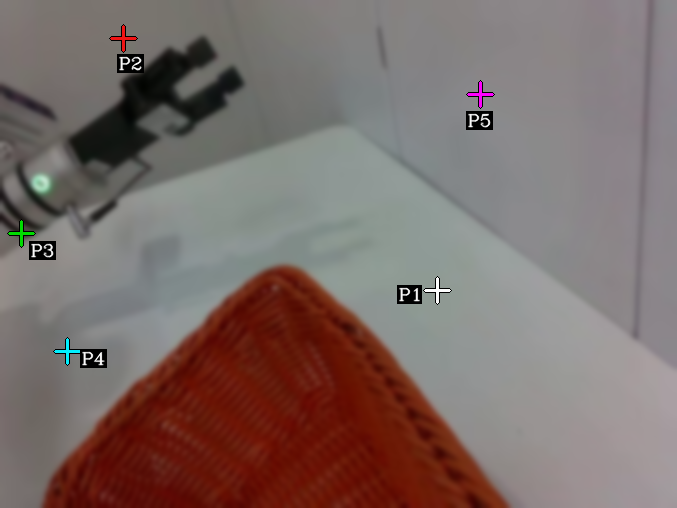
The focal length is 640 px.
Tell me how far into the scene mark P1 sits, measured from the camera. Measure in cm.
Approximately 58.5 centimetres.

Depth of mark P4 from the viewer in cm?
It's about 63.9 centimetres away.

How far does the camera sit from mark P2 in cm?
131.6 centimetres, roughly.

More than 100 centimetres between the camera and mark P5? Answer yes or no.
no

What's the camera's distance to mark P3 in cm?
About 61.1 centimetres.

